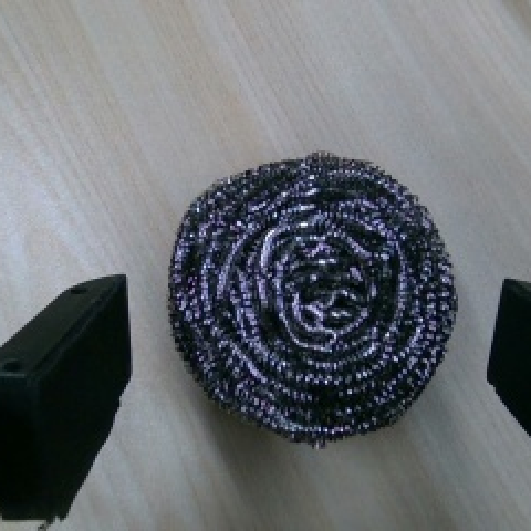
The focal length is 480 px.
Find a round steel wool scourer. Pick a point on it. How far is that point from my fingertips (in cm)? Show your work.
Where the fingertips would meet: at (300, 293), depth ≈ 11.2 cm
Round steel wool scourer: at (313, 288), depth ≈ 9.1 cm
Ahead = object depth - fingertip depth = 9.1 - 11.2 = -2.1 cm
Right of the fingertips ≈ 0.1 cm
Down from the fingertips ≈ -0.2 cm
Straight-line distance = sqrt(ahead^2 + right^2 + down^2) = sqrt((-2.1)^2 + 0.1^2 + (-0.2)^2) = 2.1 cm
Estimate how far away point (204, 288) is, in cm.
9.3
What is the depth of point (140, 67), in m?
0.139
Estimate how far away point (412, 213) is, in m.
0.095
